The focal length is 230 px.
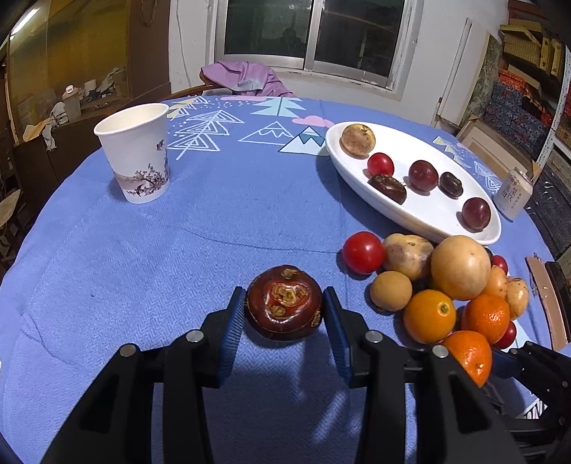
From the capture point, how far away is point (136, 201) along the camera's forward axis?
18.8cm

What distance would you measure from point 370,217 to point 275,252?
4.08 inches

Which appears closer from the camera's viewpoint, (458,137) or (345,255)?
(345,255)

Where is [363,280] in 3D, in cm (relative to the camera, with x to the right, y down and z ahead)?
(5.8, 3.6, 16.2)

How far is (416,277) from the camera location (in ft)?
0.463

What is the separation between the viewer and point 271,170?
0.816 ft

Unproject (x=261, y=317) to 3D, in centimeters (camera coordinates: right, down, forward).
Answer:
(-1.1, 4.1, 10.5)

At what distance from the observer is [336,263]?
17.0 centimetres

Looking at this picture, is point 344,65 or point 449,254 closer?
point 449,254

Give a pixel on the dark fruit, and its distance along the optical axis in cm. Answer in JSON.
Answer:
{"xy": [283, 303], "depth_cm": 10.6}

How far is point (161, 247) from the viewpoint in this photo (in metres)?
0.159

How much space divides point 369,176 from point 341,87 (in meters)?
1.181

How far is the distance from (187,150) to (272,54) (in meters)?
1.249

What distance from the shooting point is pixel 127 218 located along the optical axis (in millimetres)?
174

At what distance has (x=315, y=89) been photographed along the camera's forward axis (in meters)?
1.134

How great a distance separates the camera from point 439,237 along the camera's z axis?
161mm

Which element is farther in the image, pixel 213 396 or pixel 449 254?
pixel 449 254

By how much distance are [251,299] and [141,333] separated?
78 mm
